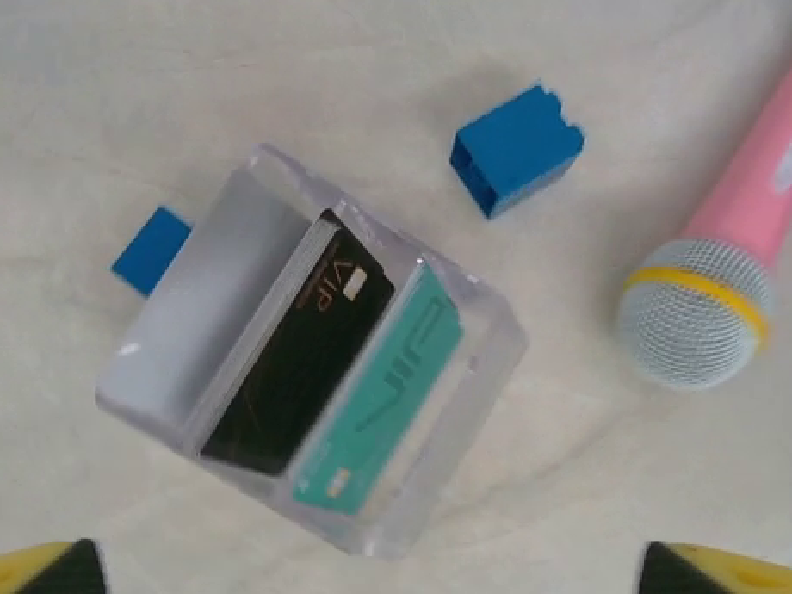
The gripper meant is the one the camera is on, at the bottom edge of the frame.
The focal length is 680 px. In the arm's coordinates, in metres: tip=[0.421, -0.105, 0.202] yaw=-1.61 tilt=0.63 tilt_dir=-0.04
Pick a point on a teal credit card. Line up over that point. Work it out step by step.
Teal credit card: pixel (358, 441)
Spot straight below the gripper: (371, 494)
Gap right in the picture ≈ -0.004 m
Gap up in the picture ≈ 0.020 m
Picture right, in the arm's axes = (cos(yaw), sin(yaw)) = (cos(-1.61), sin(-1.61)) = (-0.039, -0.999)
Picture up, in the arm's axes = (-sin(yaw), cos(yaw)) = (0.999, -0.039)
Move = gap right * picture right + gap up * picture up = -0.004 * (-0.039, -0.999) + 0.020 * (0.999, -0.039) = (0.020, 0.003) m
New position = tip + move = (0.421, -0.105) + (0.020, 0.003) = (0.441, -0.102) m
Distance to move = sqrt(0.020^2 + 0.003^2) = 0.02022 m
Already lined up (within 0.02 m)? 0.02022 >= 0.02, so no
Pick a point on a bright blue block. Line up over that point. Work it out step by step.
Bright blue block: pixel (519, 148)
Spot straight below the gripper: (371, 494)
Gap right in the picture ≈ 0.058 m
Gap up in the picture ≈ 0.128 m
Picture right, in the arm's axes = (cos(yaw), sin(yaw)) = (cos(-1.61), sin(-1.61)) = (-0.039, -0.999)
Picture up, in the arm's axes = (-sin(yaw), cos(yaw)) = (0.999, -0.039)
Move = gap right * picture right + gap up * picture up = 0.058 * (-0.039, -0.999) + 0.128 * (0.999, -0.039) = (0.126, -0.063) m
New position = tip + move = (0.421, -0.105) + (0.126, -0.063) = (0.547, -0.168) m
Distance to move = sqrt(0.126^2 + (-0.063)^2) = 0.141 m
Already lined up (within 0.02 m)? 0.141 >= 0.02, so no
